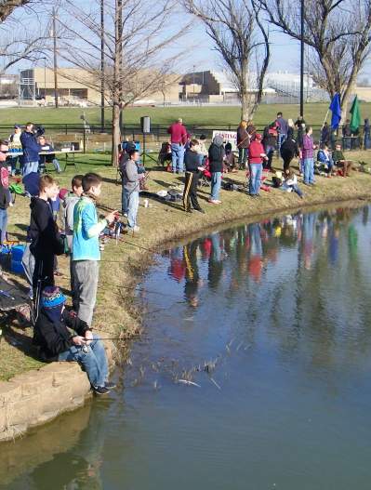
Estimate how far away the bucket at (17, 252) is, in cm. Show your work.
Edge pixels: (16, 244), (16, 261)
True size ≈ 23.6 cm
Apparent size = 261 − 244 = 17 px
Focal length ≈ 780 px
Depth = focal length × true size / apparent size = 780 × 23.6 / 17 = 1082.8 cm
